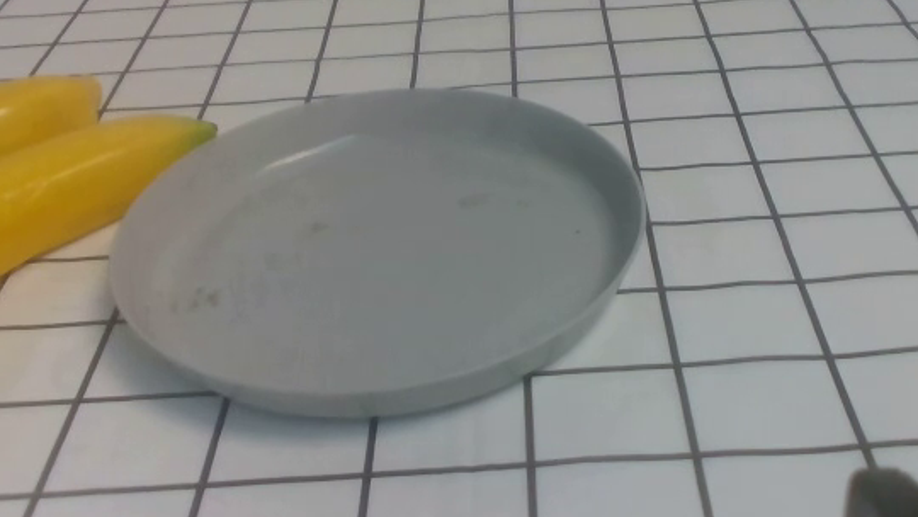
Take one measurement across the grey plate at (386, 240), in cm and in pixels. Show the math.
Real span ~ 18.8 cm
Edges: (108, 282), (644, 228)
Span in the image = sqrt((644 - 108)**2 + (282 - 228)**2) = 539 px
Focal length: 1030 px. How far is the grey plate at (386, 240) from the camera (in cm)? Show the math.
Distance = focal length * real span / span in the image = 1030 * 18.8 / 539 = 35.9 cm
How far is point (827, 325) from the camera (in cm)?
34.5
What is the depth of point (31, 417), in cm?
33.3
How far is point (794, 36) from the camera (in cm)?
51.7
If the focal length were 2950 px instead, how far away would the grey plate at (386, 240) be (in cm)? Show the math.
Distance = focal length * real span / span in the image = 2950 * 18.8 / 539 = 102.9 cm
